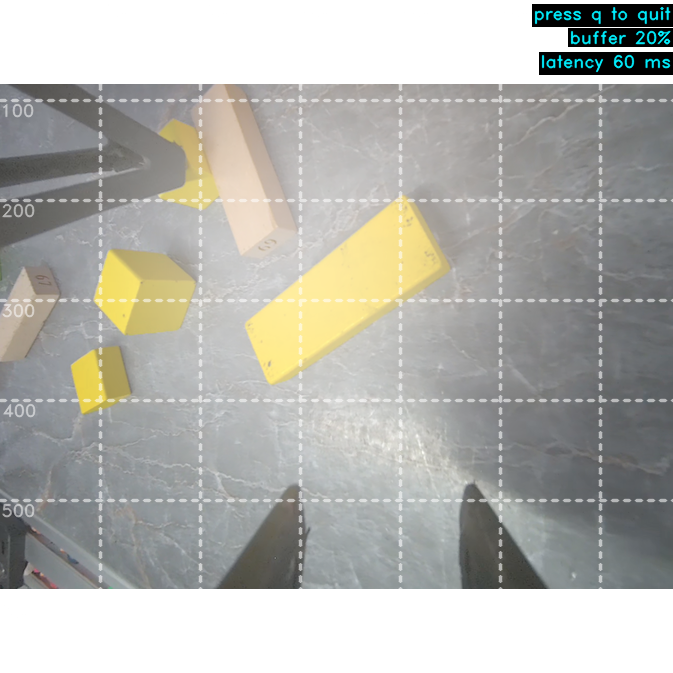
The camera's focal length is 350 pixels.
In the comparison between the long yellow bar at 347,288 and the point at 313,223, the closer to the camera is the long yellow bar at 347,288.
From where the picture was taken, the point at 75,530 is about 285 millimetres away.
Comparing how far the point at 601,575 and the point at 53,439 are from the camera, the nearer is the point at 601,575.
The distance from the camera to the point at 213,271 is 194 millimetres.
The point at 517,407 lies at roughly 120 millimetres from the camera.
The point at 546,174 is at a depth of 108 millimetres.
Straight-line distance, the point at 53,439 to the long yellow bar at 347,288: 279 millimetres.
